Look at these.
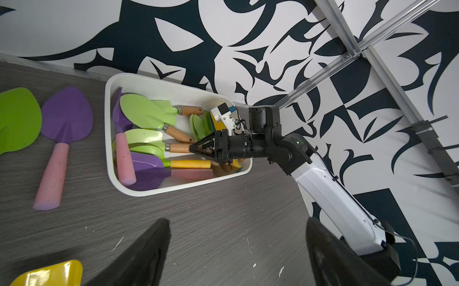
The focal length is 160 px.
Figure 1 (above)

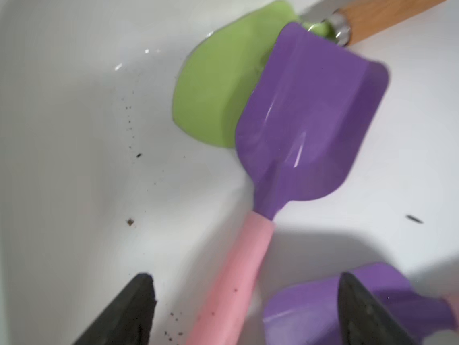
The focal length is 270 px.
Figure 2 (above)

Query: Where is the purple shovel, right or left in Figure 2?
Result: Right
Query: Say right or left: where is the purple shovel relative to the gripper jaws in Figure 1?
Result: Left
